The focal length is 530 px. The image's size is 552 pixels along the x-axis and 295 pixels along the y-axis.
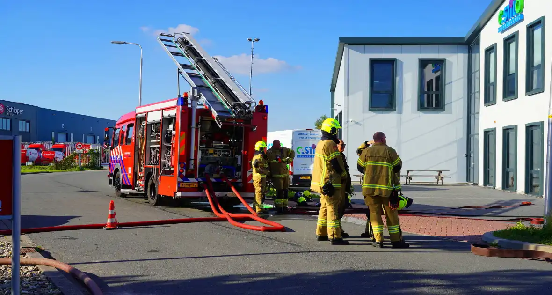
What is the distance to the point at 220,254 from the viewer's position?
7324 mm

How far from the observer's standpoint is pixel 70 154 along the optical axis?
47.8 meters

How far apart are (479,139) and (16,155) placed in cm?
2232

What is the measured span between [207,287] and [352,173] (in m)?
21.1

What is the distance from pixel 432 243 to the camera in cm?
840

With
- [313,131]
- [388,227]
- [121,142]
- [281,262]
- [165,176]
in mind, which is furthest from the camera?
[313,131]

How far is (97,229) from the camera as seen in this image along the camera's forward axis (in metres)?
9.59

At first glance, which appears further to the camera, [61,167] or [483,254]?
[61,167]

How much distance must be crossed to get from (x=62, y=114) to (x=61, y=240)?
241 ft

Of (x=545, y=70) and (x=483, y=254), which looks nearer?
(x=483, y=254)

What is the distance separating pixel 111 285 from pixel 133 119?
10.2m

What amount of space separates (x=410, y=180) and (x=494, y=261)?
18177 millimetres

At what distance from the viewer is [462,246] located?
8203 mm

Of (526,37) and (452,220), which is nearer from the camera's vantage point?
(452,220)

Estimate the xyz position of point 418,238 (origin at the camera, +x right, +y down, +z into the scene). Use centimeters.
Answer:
(240, 153, 884)

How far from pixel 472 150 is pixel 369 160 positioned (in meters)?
18.7

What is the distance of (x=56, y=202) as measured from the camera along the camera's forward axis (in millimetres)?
14750

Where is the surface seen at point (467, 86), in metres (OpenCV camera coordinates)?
(9.18, -2.93, 25.31)

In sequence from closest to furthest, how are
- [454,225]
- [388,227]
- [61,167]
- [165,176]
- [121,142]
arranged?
[388,227], [454,225], [165,176], [121,142], [61,167]

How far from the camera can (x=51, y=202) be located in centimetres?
1458

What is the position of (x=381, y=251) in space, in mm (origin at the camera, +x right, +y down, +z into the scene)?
(1522, 1508, 7637)

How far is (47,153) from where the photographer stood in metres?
50.5

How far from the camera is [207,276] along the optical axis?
6047mm
